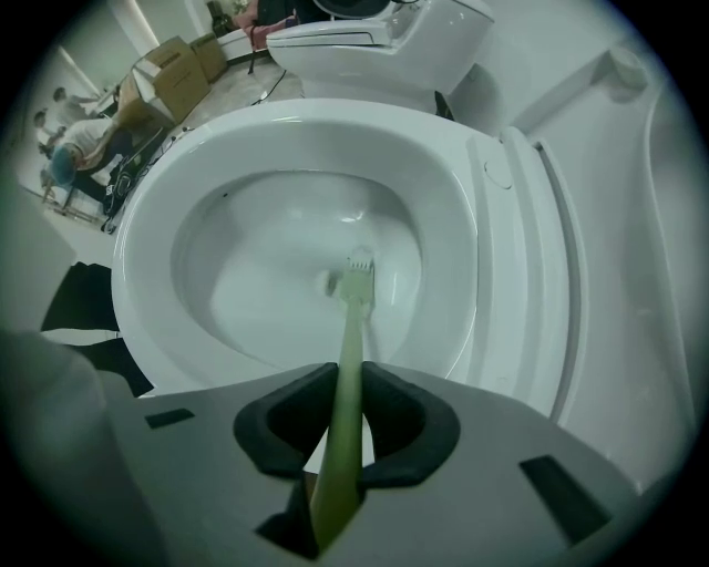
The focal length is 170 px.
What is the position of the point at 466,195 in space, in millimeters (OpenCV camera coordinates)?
(106, -81, 130)

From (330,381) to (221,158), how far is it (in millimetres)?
276

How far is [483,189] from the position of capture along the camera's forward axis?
117mm

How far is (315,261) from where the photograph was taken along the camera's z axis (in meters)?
0.34

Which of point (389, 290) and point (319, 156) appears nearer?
point (319, 156)

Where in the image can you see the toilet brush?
(352,322)

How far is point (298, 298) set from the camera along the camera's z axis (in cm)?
33.2

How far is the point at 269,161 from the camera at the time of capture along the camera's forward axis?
0.17 m

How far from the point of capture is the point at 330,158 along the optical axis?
17.6cm

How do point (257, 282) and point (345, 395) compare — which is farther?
point (257, 282)

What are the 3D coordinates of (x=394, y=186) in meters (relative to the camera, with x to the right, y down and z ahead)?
(0.052, -0.122, 0.195)

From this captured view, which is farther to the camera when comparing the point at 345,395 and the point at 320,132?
the point at 320,132

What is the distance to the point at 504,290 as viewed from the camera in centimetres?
10.1

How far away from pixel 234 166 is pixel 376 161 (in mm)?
187

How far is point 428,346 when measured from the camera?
15.1cm

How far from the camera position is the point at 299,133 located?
5.62 inches

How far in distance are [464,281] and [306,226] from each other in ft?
0.89

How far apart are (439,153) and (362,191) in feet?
0.41

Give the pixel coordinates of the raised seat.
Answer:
(533, 244)
